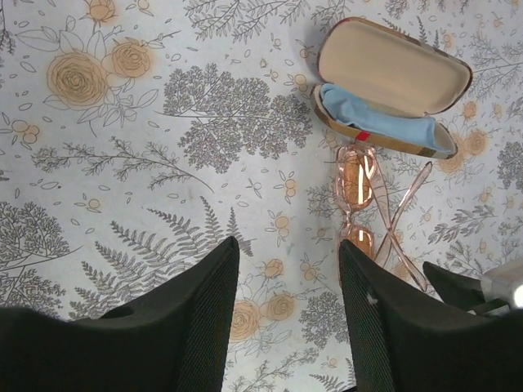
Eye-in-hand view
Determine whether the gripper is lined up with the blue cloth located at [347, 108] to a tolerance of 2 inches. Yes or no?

no

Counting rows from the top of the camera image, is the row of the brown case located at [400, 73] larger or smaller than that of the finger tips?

smaller

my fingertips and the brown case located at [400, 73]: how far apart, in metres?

0.261

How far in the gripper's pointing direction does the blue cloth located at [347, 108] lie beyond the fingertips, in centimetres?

18.2

